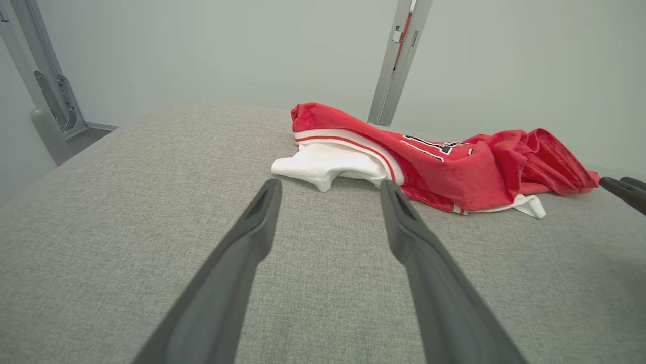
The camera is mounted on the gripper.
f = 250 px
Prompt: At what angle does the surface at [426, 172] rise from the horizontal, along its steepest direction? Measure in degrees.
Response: 89

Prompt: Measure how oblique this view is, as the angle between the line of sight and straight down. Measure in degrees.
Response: 48

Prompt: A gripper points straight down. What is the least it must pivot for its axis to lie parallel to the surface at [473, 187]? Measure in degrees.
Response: 31

